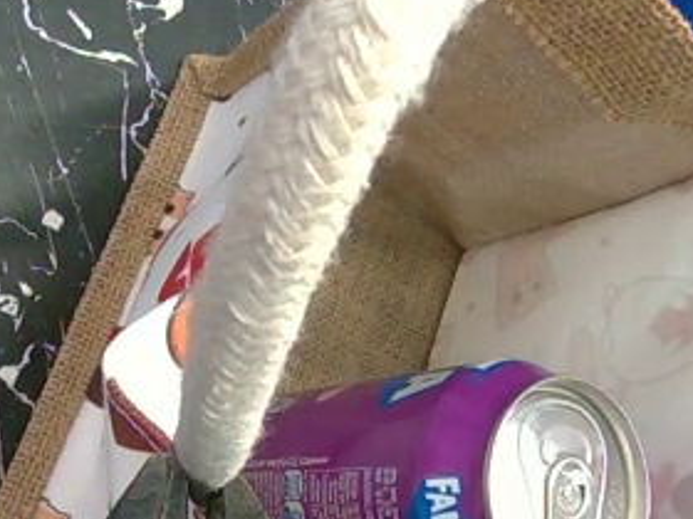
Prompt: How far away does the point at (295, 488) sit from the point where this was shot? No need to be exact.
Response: Around 26 centimeters.

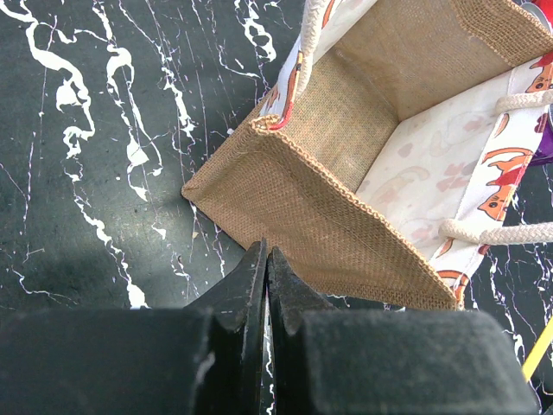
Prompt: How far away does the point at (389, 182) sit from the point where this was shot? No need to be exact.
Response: Around 30 centimeters.

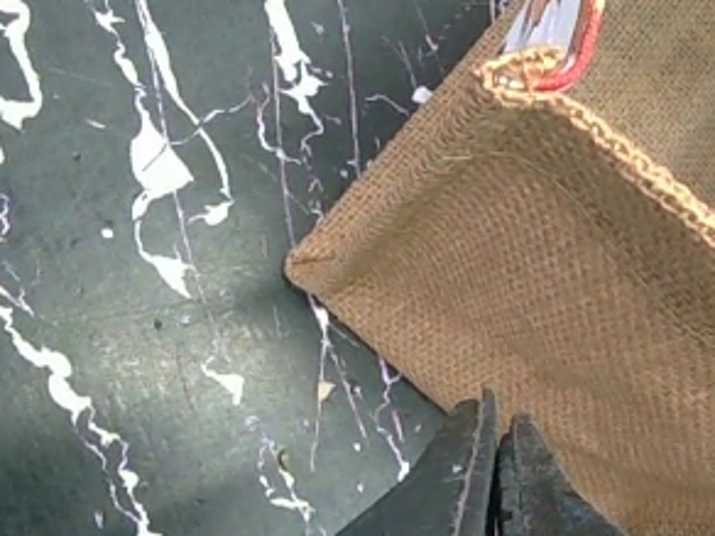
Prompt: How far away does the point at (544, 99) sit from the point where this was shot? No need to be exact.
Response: Around 13 centimeters.

